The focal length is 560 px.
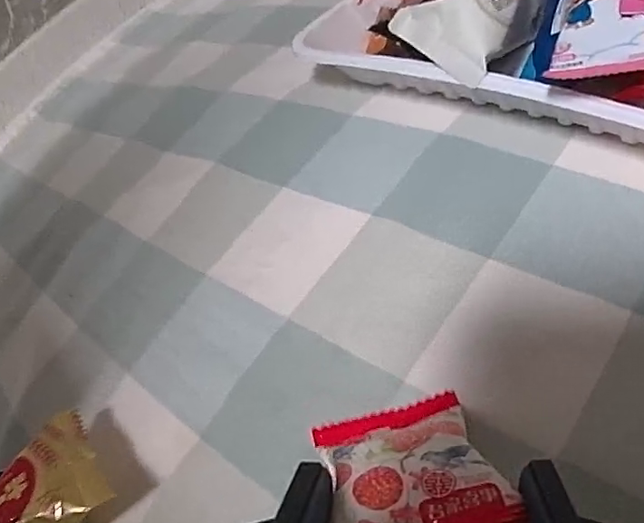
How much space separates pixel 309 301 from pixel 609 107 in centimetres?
13.2

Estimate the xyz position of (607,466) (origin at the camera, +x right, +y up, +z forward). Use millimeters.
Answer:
(77, -55, 129)

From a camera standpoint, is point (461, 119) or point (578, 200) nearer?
point (578, 200)

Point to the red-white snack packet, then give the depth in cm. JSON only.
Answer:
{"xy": [418, 491], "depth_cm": 10.7}

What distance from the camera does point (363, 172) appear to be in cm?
24.0

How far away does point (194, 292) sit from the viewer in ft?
0.766

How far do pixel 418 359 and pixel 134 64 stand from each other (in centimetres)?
39.6

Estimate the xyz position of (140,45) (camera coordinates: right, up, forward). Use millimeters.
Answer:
(-175, 203, 477)

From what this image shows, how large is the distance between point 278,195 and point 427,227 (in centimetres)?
7.6

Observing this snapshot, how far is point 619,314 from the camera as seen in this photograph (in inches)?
6.13

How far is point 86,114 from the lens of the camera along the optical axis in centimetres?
41.9

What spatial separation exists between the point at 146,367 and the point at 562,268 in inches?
6.45

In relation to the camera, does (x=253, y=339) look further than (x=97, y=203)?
No

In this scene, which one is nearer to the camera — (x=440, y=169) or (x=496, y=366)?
(x=496, y=366)

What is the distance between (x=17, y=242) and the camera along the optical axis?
33.6 cm

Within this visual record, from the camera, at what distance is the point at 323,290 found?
0.207 metres

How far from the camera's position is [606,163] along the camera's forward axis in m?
0.195

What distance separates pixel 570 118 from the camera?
204mm
